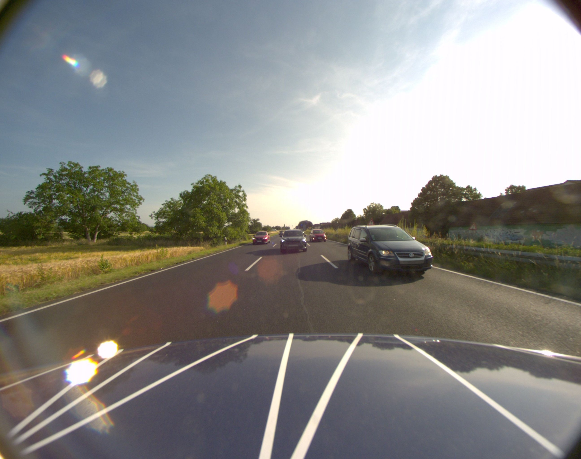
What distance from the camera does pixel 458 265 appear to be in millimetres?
7692

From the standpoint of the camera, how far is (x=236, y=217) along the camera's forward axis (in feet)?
90.0

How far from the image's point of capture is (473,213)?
30.6 meters

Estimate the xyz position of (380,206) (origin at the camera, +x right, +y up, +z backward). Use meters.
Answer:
(28.91, 8.20, -66.33)

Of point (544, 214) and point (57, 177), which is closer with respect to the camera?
point (544, 214)

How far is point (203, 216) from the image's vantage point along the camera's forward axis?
26.8m

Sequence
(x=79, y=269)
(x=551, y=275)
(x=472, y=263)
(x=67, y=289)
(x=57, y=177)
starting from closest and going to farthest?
1. (x=551, y=275)
2. (x=67, y=289)
3. (x=472, y=263)
4. (x=79, y=269)
5. (x=57, y=177)

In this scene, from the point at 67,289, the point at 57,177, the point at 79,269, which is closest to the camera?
the point at 67,289

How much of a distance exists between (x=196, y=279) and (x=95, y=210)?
3085cm

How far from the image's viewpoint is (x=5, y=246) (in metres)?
23.0

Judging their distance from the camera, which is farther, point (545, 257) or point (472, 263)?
point (472, 263)

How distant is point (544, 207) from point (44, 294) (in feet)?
126

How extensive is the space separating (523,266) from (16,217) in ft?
156

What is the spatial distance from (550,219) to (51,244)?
55409 mm

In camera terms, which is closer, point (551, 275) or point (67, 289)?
point (551, 275)

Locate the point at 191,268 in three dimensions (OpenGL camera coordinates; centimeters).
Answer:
(-473, -174, -964)

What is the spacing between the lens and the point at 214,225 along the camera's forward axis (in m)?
28.0

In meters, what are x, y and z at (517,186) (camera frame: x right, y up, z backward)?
(53.92, 10.84, -48.74)

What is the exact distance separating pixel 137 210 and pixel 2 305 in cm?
3133

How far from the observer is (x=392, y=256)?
7.88 m

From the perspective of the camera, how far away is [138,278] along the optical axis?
7976 millimetres

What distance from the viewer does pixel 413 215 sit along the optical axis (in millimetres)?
37671

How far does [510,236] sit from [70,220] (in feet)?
182
